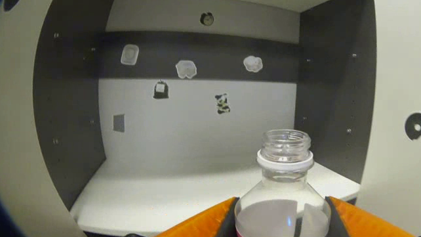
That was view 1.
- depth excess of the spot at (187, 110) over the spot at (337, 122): 4.8 inches
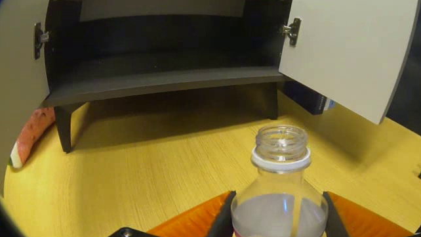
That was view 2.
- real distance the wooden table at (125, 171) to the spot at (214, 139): 6.6 inches
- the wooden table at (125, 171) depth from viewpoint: 12.0 inches
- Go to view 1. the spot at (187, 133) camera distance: 18.8 inches
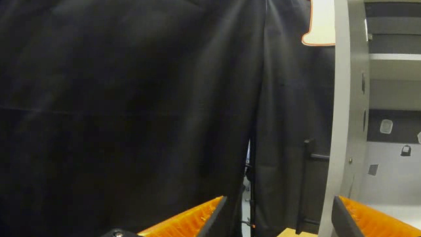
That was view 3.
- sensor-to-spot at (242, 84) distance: 27.3 inches
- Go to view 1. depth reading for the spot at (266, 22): 17.2 inches
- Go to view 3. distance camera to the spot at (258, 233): 32.5 inches
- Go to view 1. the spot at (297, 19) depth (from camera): 17.5 inches
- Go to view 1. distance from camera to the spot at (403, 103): 7.4 inches
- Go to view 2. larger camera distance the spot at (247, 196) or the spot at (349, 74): the spot at (349, 74)
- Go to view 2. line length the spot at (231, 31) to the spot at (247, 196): 20.5 inches
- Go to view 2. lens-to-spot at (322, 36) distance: 10.1 inches
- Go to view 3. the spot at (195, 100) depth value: 22.9 inches
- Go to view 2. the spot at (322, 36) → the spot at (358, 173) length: 10.3 inches
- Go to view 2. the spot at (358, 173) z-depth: 10.6 inches
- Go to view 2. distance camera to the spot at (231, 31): 20.7 inches
